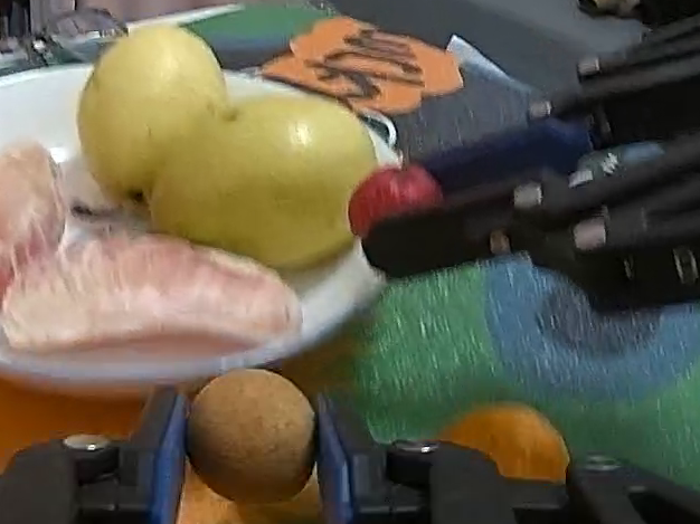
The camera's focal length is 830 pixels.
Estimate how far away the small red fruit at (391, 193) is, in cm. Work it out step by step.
Actual size: about 2.5 cm
Opposite edges: (348, 212), (432, 176)
Apparent size = sqrt((432 - 348)^2 + (212 - 176)^2) = 91 px
Depth = focal length * actual size / apparent size = 830 * 2.5 / 91 = 22.8 cm
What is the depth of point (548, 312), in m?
0.300
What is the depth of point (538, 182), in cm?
18.6
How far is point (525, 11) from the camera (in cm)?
171.8
